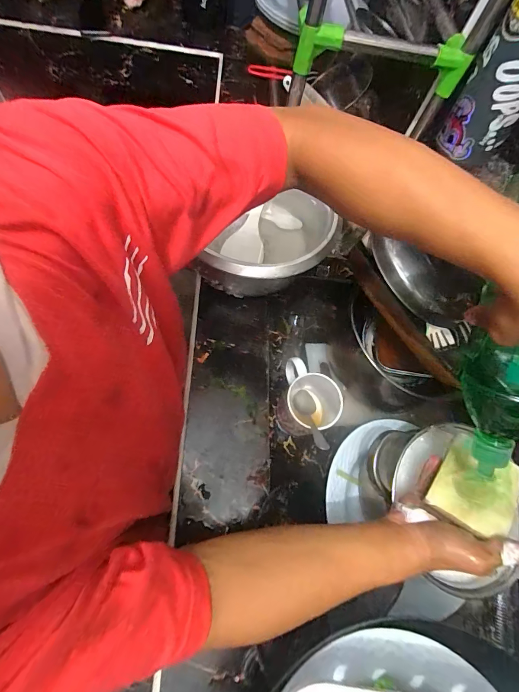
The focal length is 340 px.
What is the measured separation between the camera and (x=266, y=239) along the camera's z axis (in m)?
0.58

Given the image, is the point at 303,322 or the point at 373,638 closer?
the point at 373,638

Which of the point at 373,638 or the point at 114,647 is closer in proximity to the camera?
the point at 114,647

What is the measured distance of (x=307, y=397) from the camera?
1.929ft

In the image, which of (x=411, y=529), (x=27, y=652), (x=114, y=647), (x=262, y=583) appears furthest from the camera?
(x=411, y=529)

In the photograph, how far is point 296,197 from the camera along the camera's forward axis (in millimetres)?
569

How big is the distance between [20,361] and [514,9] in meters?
0.61

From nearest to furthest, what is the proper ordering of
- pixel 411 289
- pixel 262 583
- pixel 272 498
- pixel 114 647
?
pixel 114 647 < pixel 262 583 < pixel 272 498 < pixel 411 289

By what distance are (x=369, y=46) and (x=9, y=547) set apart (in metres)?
0.63

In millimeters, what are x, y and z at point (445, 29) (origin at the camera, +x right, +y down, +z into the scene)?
(290, -495, 503)

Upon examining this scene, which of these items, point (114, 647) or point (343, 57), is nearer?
point (114, 647)

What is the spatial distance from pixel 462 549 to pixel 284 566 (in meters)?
0.18

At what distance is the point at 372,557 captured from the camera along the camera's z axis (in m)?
0.35

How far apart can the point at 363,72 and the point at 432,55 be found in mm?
151

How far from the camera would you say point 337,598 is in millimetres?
327

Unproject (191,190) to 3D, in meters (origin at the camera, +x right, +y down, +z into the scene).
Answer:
(-0.053, -0.121, 0.256)

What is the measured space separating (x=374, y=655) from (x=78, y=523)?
30.0 centimetres

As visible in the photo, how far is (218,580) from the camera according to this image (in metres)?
0.32

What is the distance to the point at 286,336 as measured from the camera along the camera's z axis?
64.4 centimetres

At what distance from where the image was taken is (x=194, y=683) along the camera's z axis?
1.276ft

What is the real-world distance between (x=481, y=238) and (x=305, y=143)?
150 mm

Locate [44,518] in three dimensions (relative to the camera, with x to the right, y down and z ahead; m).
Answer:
(-0.122, 0.097, 0.202)

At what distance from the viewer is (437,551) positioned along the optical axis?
360 mm
